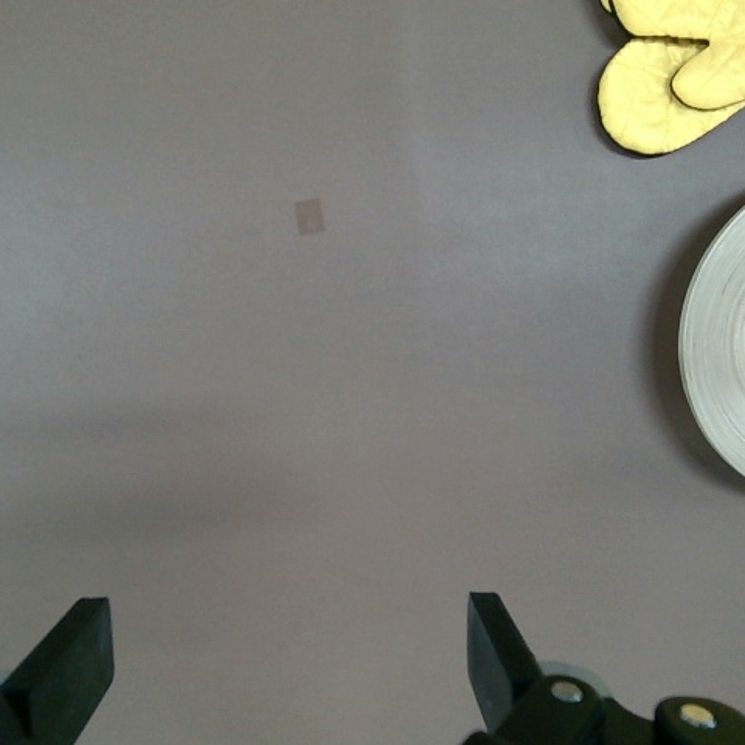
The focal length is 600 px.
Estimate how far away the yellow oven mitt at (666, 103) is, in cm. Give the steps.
Physical size: about 9.9 cm
Edge pixels: (625, 44), (691, 140)
Apparent size = sqrt((691 - 625)^2 + (140 - 44)^2) = 116 px
Depth = focal length * physical size / apparent size = 600 * 9.9 / 116 = 51.2 cm
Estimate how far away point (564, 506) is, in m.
0.571
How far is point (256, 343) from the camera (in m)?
0.559
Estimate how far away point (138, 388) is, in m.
0.568
